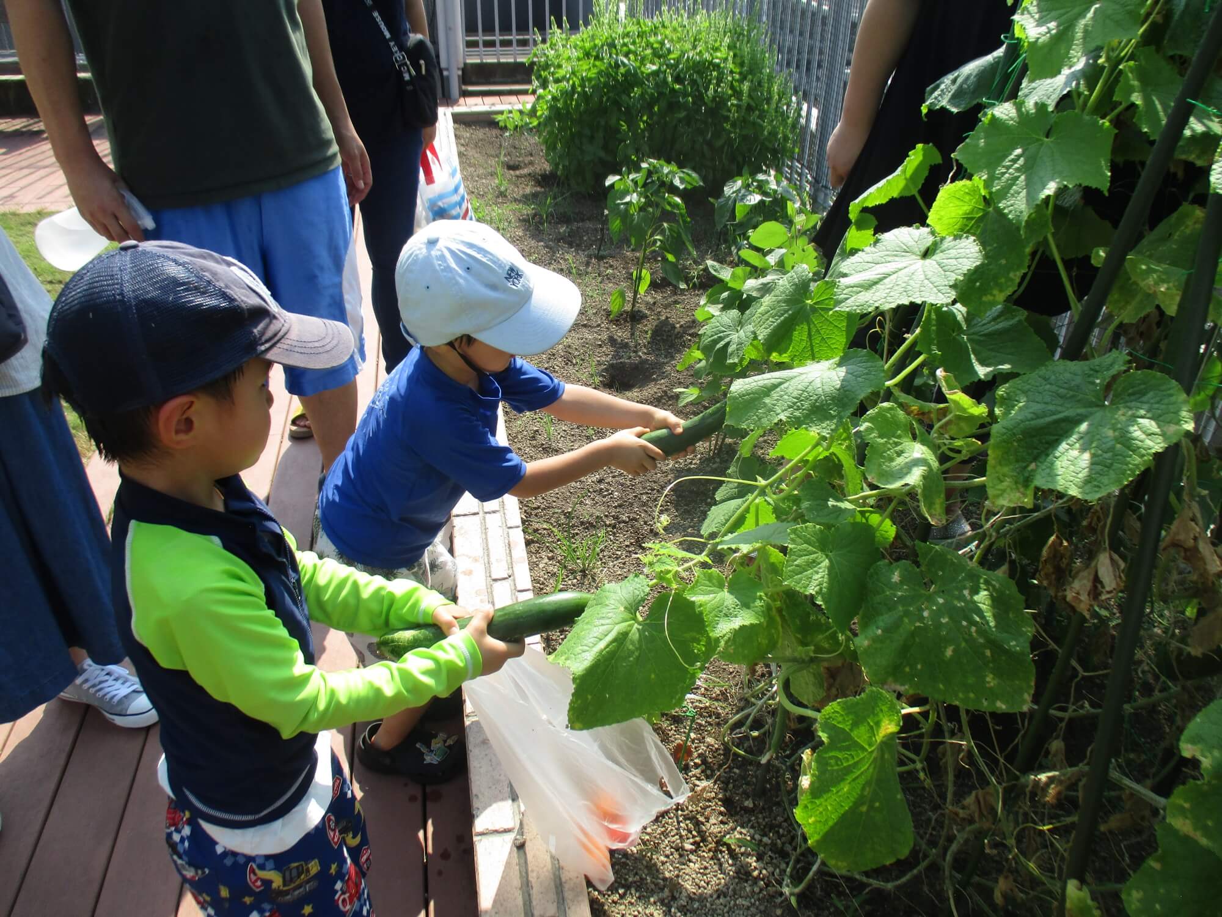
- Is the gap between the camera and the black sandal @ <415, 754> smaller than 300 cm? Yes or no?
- Yes
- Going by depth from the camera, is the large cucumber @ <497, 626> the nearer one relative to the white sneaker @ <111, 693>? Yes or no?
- Yes
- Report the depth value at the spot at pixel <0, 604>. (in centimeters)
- About 146.7 cm.
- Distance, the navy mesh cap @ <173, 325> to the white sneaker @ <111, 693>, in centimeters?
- I get 82.7 cm.
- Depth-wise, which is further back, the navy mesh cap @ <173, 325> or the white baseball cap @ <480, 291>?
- That would be the white baseball cap.
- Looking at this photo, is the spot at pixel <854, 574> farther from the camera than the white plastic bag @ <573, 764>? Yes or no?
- No
